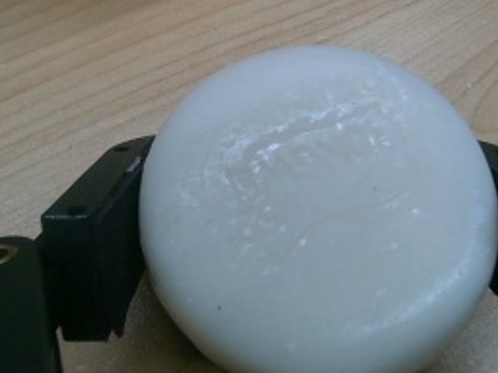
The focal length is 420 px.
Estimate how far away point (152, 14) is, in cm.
13.5
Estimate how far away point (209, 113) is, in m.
0.079
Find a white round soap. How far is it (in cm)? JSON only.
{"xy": [318, 201], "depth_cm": 7.0}
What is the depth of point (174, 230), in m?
0.071
